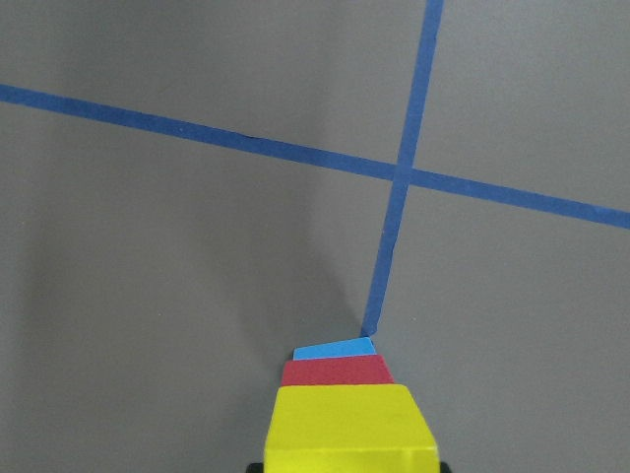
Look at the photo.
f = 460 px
Q: Please report the distance between the lens and point 343,145. Answer in a sentence.
A: Point 343,145 appears at a camera distance of 278 mm.
Q: So how far away from us is point 250,272 in this picture? Answer in a sentence.
A: The distance between the lens and point 250,272 is 283 mm.
Q: Estimate the camera's range to point 289,436. Answer in a sentence.
A: From the viewpoint of this photo, point 289,436 is 156 mm away.
